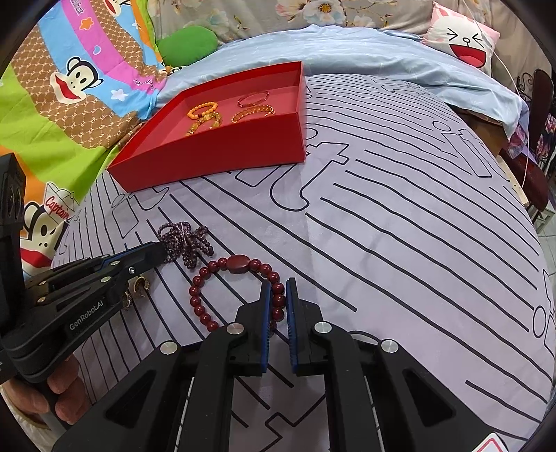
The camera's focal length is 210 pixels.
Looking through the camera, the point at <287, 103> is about 27cm away.
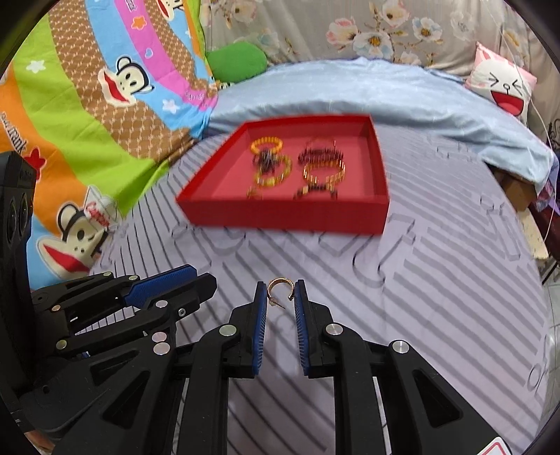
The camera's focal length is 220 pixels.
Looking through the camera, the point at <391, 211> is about 23cm away.
